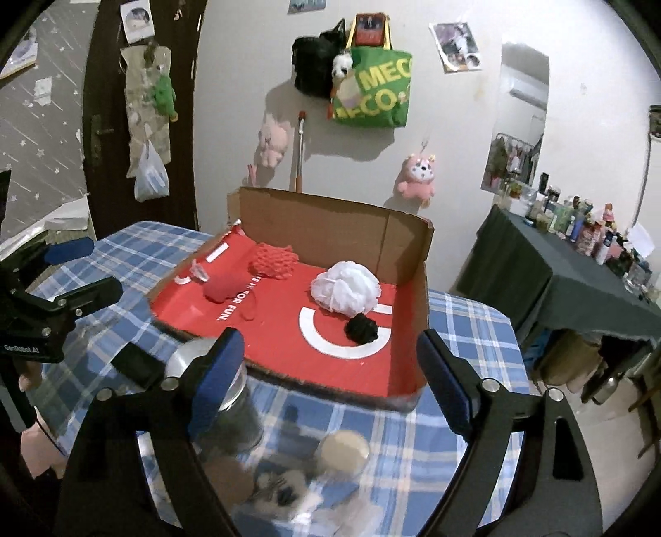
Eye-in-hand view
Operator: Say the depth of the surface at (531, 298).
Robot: ~614 millimetres
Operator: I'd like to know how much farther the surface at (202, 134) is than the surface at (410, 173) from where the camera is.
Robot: ~275 millimetres
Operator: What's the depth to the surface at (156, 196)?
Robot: ~1108 millimetres
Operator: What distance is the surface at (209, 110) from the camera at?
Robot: ~1261 millimetres
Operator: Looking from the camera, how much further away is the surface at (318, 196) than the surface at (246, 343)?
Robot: ~108 millimetres
